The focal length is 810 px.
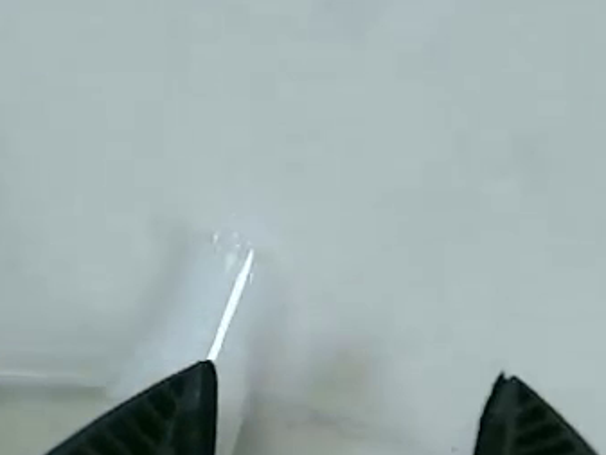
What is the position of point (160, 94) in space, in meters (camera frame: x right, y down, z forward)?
(-0.027, -0.026, 0.157)

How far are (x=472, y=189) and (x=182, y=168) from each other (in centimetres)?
5.5

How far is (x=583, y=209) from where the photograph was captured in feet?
0.50

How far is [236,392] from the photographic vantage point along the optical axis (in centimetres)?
15.8

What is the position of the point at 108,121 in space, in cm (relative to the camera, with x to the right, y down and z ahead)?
(-3.8, -2.1, 15.8)

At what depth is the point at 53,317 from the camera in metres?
0.16

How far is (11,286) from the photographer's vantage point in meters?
0.16

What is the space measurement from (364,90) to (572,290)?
5.4cm

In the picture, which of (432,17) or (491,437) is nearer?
(491,437)

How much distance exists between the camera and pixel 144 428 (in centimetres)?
11.3

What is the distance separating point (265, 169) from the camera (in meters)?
0.16

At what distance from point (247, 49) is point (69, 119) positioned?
3.8cm

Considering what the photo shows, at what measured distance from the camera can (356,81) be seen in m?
0.15

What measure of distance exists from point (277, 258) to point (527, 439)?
6.3 centimetres

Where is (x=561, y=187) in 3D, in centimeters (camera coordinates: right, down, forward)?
(4.7, -0.7, 15.2)

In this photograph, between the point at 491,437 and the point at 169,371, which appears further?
the point at 169,371

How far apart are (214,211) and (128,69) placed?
1.26 inches

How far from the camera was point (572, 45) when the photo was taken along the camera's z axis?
0.15 m

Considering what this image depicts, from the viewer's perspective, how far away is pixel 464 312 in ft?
0.51

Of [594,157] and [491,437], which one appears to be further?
[594,157]
